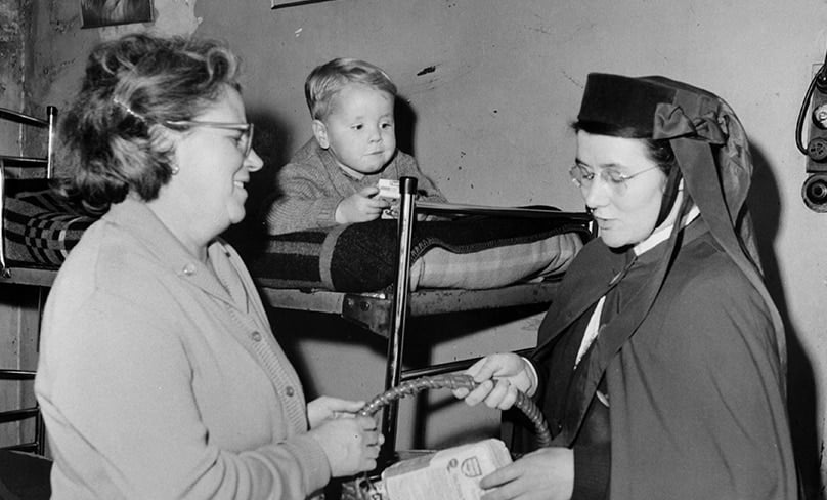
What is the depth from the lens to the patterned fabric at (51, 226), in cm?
214.6
